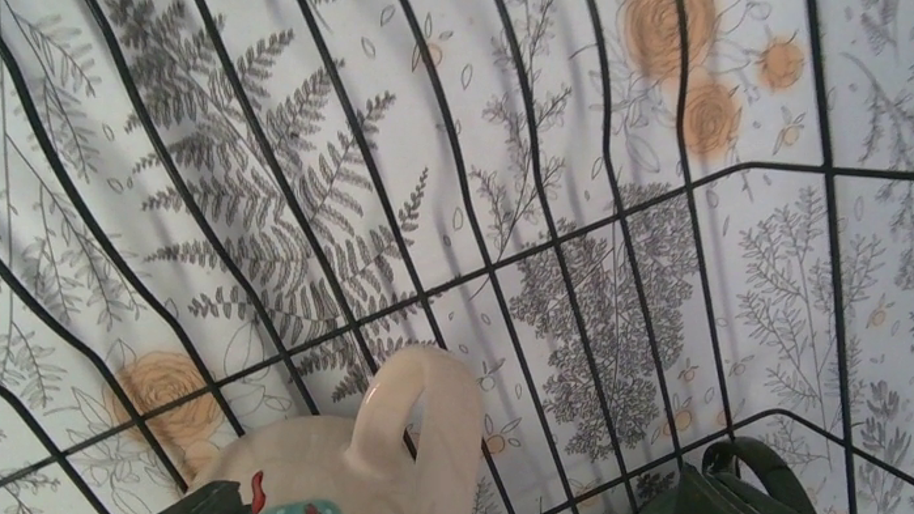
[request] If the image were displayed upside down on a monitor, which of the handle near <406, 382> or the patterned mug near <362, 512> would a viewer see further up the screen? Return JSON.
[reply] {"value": "the patterned mug"}
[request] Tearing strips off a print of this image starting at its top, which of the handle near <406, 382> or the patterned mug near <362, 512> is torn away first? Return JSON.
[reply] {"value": "the handle"}
